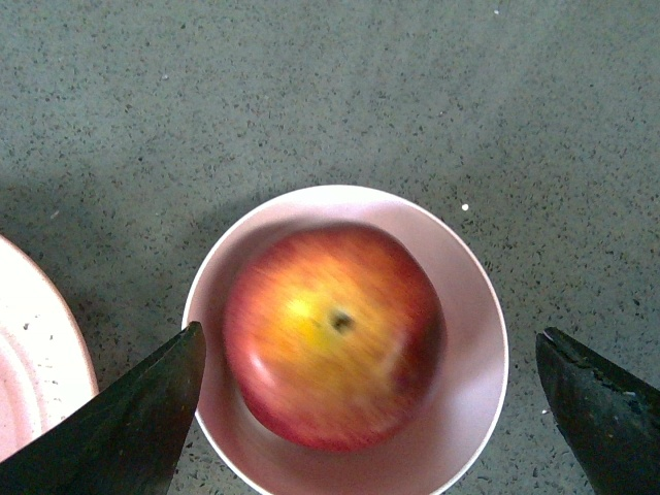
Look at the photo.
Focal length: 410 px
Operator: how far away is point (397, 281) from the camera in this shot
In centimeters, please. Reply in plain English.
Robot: Point (397, 281) is at a depth of 12.3 centimeters.
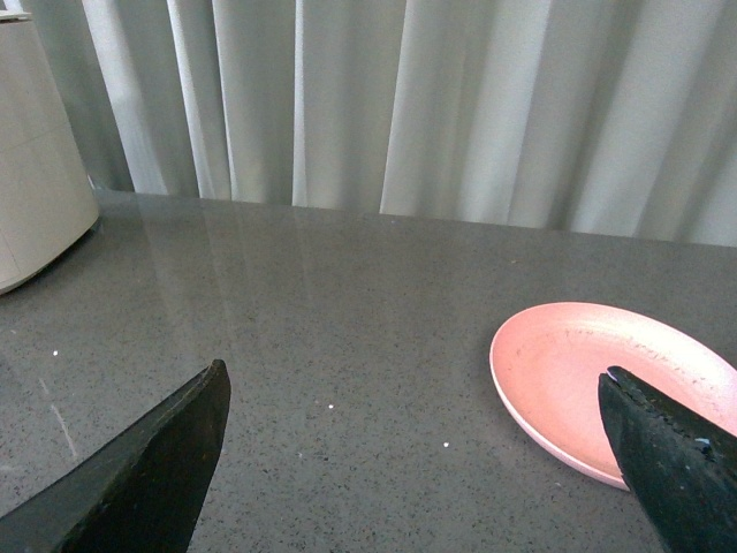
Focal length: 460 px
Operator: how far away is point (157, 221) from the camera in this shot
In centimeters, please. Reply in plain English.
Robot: Point (157, 221) is at a depth of 74.8 centimeters.
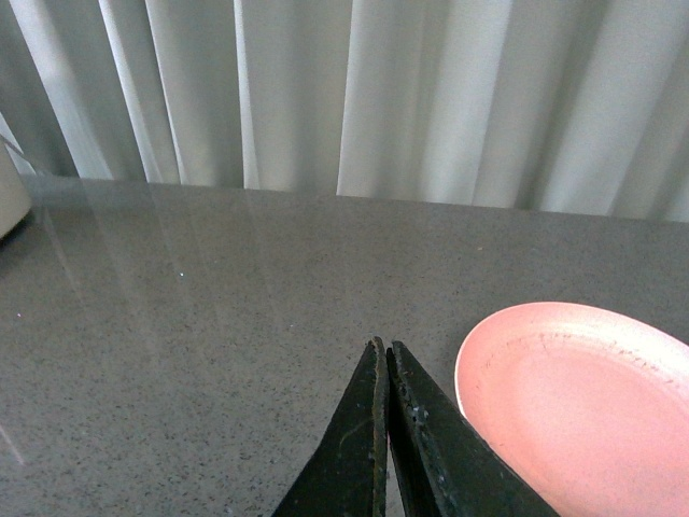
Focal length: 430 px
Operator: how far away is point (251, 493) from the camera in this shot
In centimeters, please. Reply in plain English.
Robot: Point (251, 493) is at a depth of 28.9 centimeters.
